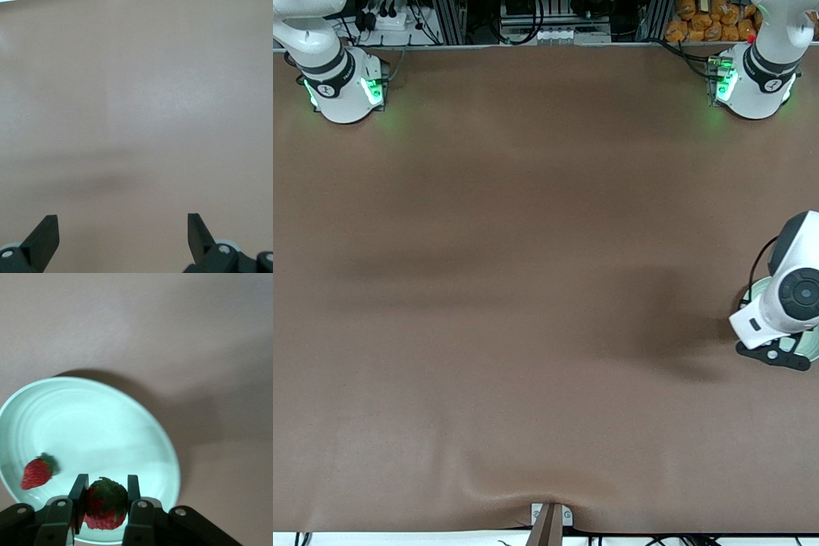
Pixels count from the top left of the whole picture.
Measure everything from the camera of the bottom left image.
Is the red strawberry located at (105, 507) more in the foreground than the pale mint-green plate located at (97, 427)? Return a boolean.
True

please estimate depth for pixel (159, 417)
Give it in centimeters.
20.9

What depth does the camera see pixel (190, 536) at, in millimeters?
97

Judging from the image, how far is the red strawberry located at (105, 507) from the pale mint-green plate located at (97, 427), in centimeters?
10.2

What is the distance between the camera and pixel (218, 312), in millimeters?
172

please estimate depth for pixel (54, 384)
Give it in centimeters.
19.8

